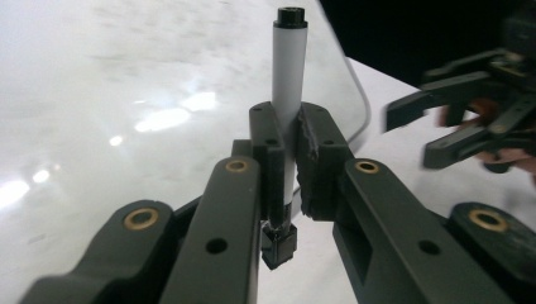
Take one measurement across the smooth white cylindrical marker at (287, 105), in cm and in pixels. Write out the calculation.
Physical size ≈ 1.1 cm
Endpoints: (274, 105), (300, 105)
Size in pixels = 300 − 274 = 26 px
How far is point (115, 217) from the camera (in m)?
0.064
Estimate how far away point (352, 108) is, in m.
0.333
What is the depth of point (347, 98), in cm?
33.1
